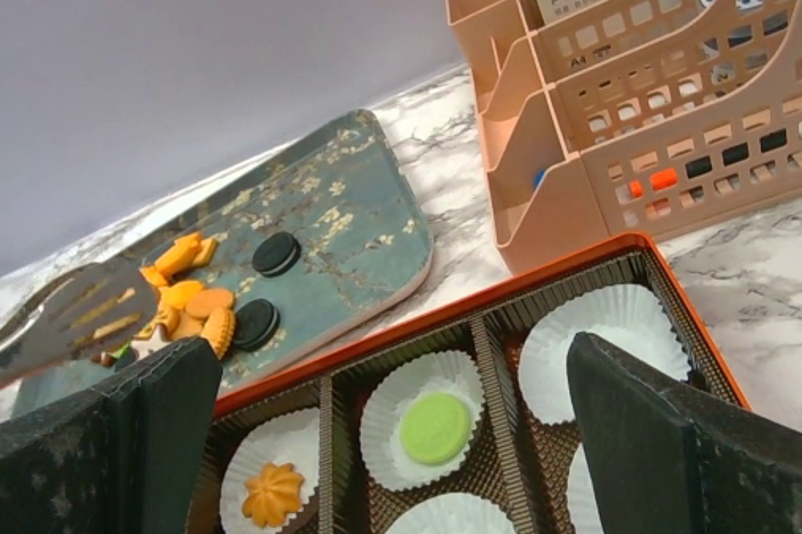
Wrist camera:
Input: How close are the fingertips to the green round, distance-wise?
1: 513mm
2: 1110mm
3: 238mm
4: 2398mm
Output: 3
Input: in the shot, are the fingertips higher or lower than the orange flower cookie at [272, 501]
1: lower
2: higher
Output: 2
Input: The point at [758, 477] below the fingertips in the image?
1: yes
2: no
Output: 1
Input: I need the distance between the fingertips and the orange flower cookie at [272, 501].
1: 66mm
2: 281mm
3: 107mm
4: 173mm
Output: 2
